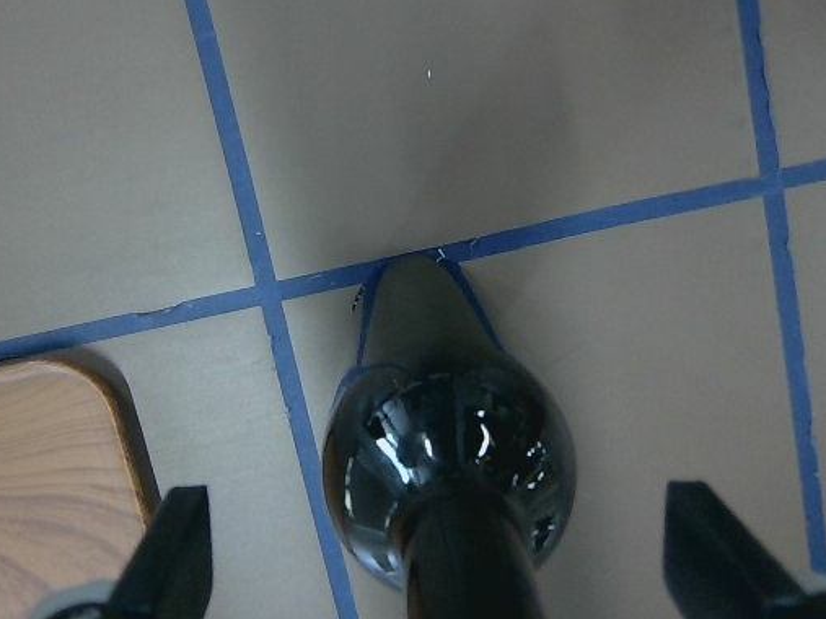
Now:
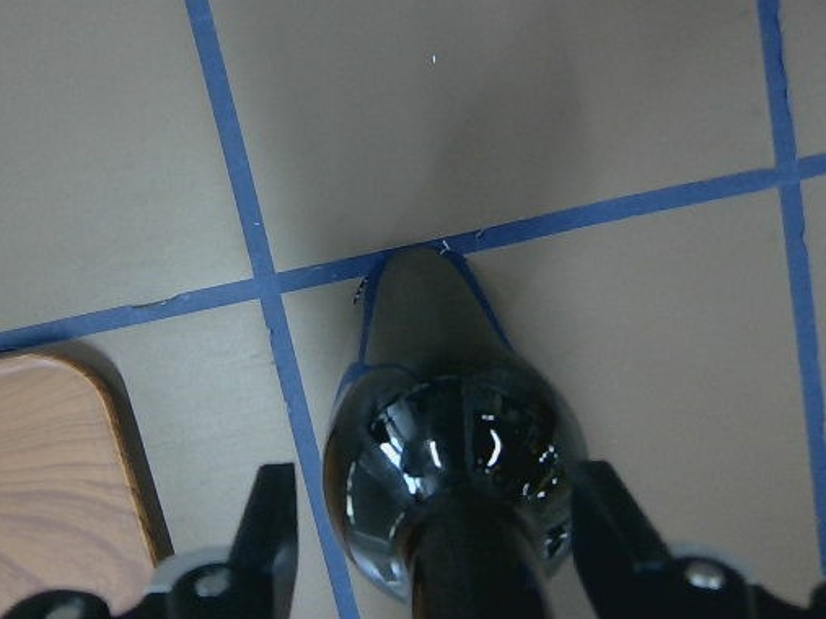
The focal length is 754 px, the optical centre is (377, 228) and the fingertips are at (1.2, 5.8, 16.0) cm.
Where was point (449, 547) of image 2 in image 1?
[441, 535]
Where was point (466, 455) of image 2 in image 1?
[458, 447]
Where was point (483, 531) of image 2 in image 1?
[471, 513]
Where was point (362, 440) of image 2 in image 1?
[359, 437]
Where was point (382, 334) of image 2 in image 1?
[378, 337]
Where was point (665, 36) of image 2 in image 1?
[652, 51]
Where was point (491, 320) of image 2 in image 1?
[484, 323]
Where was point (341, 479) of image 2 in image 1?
[339, 475]
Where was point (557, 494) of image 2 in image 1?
[546, 487]
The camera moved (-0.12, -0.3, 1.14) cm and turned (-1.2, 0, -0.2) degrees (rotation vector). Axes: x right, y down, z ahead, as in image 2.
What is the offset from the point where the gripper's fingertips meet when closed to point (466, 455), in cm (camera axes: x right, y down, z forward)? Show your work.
In image 1: (458, 447)
Lens distortion: small
Without the rotation = (458, 447) rotated by (1.2, 0, 0.2) degrees = (457, 430)
Shift in y = 430 − 455 = -25 px
Pixels from centre = 430 − 228 = 202 px
Depth = (focal length × move down − pixels from centre × move ahead) / shift = (754 × (-0.3) − 202 × 1.14) / (-25) = (-226.2 − 230.28) / (-25) = -456.48 / (-25) = 18.3 cm
Right of the camera = (x − centre x) × depth / focal length = (466 − 377) × 18.3 / 754 = 2.2 cm
Down from the camera = (y − centre y) × depth / focal length = (455 − 228) × 18.3 / 754 = 5.5 cm
Offset = (right, down, depth) − fingertips = (2.2, 5.5, 18.3) − (1.2, 5.8, 16.0) = (1.0, -0.3, 2.3) cm
Between the fingers? no
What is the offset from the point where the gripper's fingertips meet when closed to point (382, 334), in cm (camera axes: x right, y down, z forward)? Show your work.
In image 1: (378, 337)
Lens distortion: small
Without the rotation = (378, 337) rotated by (1.2, 0, 0.2) degrees = (378, 321)
Shift in y = 321 − 334 = -13 px
Pixels from centre = 321 − 228 = 93 px
Depth = (focal length × move down − pixels from centre × move ahead) / shift = (754 × (-0.3) − 93 × 1.14) / (-13) = (-226.2 − 106.02) / (-13) = -332.22 / (-13) = 25.6 cm
Right of the camera = (x − centre x) × depth / focal length = (382 − 377) × 25.6 / 754 = 0.2 cm
Down from the camera = (y − centre y) × depth / focal length = (334 − 228) × 25.6 / 754 = 3.6 cm
Offset = (right, down, depth) − fingertips = (0.2, 3.6, 25.6) − (1.2, 5.8, 16.0) = (-1.0, -2.2, 9.6) cm
Between the fingers? no
